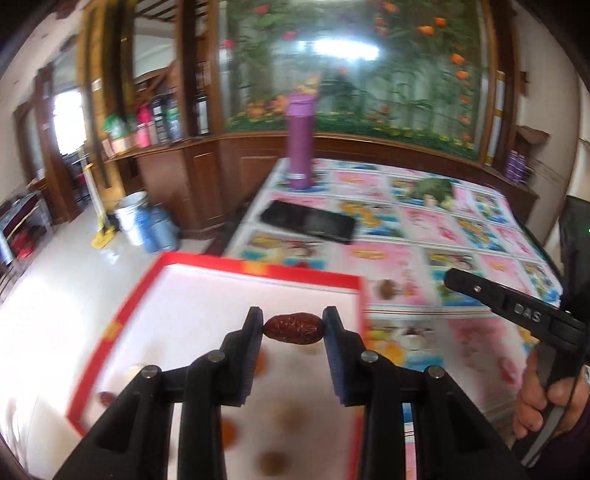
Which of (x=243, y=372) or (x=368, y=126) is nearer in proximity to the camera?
(x=243, y=372)

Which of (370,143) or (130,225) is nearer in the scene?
(370,143)

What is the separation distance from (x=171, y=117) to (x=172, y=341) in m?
1.675

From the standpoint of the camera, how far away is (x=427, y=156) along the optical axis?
3.599ft

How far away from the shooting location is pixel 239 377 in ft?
0.226

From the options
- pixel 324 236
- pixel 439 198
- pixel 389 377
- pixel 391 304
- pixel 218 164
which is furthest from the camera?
pixel 218 164

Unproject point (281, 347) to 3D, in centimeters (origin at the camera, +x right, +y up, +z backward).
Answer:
(-1.0, -8.9, -20.7)

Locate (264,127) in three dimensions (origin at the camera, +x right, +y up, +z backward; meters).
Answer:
(-0.169, 0.780, -1.232)

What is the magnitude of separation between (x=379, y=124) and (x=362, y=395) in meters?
1.463

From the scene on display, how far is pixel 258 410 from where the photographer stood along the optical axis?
0.515 feet

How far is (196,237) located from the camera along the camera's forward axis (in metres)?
1.602

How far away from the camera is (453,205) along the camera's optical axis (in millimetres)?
488

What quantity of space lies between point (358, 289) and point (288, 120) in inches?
15.01

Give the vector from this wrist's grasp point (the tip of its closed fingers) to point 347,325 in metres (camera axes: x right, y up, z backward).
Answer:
(0.059, -0.040, -0.094)

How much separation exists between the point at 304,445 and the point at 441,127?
1659 mm

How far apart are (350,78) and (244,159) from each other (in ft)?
2.757

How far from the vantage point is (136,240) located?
155.4 centimetres

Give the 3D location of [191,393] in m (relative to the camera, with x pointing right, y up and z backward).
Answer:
(-0.030, -0.042, -0.054)

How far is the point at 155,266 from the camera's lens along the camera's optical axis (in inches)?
10.31

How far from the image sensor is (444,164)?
1.096 metres

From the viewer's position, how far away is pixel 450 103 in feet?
3.078

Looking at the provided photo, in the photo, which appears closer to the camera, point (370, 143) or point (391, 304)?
point (391, 304)

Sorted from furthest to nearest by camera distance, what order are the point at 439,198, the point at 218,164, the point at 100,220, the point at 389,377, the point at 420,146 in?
the point at 100,220 → the point at 218,164 → the point at 420,146 → the point at 439,198 → the point at 389,377

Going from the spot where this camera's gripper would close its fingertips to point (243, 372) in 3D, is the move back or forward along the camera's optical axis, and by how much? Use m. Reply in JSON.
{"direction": "back", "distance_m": 0.059}

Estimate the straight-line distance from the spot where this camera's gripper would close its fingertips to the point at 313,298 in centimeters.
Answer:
12.7

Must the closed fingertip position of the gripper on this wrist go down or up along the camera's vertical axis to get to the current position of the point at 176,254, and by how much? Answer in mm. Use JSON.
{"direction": "up", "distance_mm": 35}

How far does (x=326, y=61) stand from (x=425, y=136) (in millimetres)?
755
